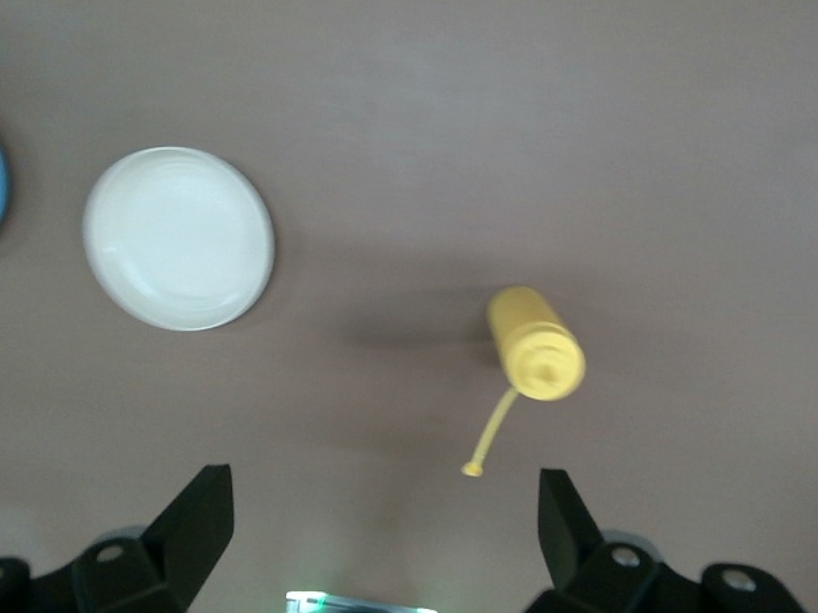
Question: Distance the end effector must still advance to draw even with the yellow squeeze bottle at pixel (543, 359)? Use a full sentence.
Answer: The axial distance from the jaws to the yellow squeeze bottle at pixel (543, 359) is 26.1 cm.

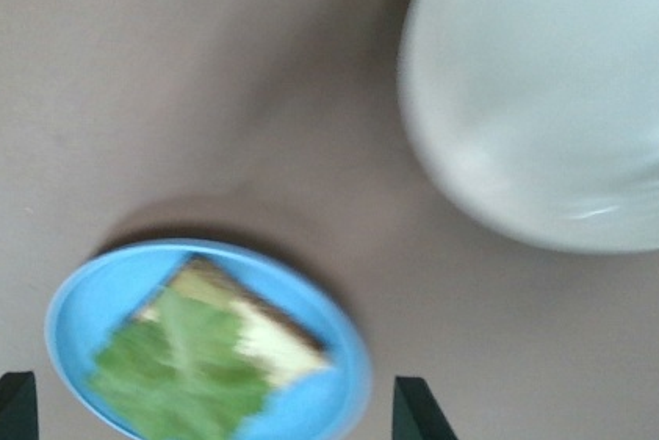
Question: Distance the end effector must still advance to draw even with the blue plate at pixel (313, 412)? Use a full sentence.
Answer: The axial distance from the jaws to the blue plate at pixel (313, 412) is 22.6 cm.

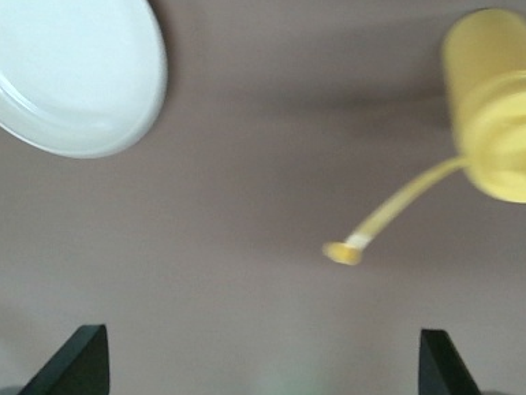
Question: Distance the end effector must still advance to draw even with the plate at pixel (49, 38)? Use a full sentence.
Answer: The axial distance from the jaws to the plate at pixel (49, 38) is 30.4 cm.

